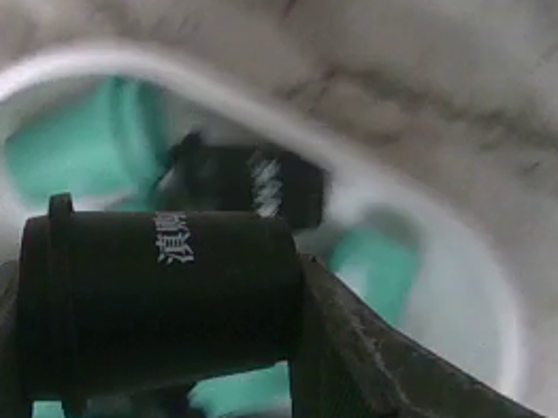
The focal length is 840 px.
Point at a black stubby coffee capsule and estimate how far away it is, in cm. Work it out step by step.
Position in the image: (133, 299)
Edges: (149, 388), (168, 215)
Apparent size = sqrt((168 - 149)^2 + (388 - 215)^2) = 174 px
Physical size ≈ 2.7 cm
Depth = focal length * physical size / apparent size = 840 * 2.7 / 174 = 13.0 cm
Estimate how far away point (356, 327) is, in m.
0.11
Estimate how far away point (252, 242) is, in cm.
13.2
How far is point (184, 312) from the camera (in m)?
0.13
